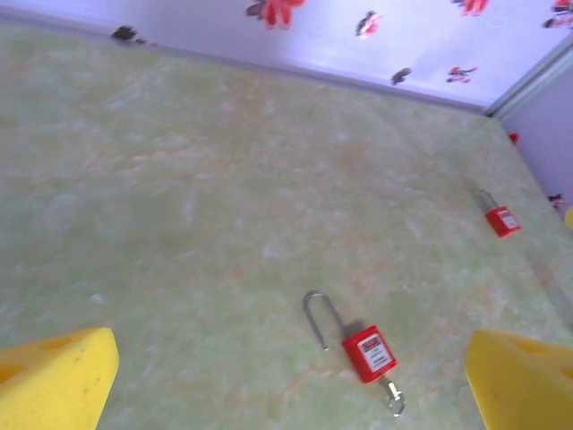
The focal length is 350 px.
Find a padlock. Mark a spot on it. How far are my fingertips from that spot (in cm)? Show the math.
Where the fingertips would meet: pixel (290, 324), depth ≈ 9.5 cm
Padlock: pixel (369, 353), depth ≈ 35.4 cm
Ahead = object depth - fingertip depth = 35.4 - 9.5 = 25.9 cm
Right of the fingertips ≈ 8.3 cm
Down from the fingertips ≈ 11.0 cm
Distance = sqrt(ahead^2 + right^2 + down^2) = sqrt(25.9^2 + 8.3^2 + 11.0^2) = 29.3 cm
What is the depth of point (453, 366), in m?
0.410
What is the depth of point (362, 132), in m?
0.576
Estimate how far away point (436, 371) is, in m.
0.398
